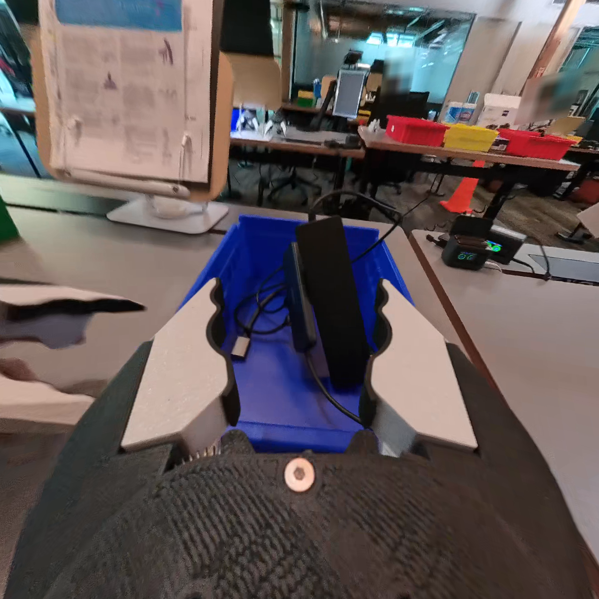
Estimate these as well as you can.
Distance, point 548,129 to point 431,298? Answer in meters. 4.673
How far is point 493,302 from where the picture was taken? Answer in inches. 17.6
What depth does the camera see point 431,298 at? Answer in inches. 17.0
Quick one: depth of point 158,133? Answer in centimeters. 42.7
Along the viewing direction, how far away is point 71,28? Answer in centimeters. 40.4
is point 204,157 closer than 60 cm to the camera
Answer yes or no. yes
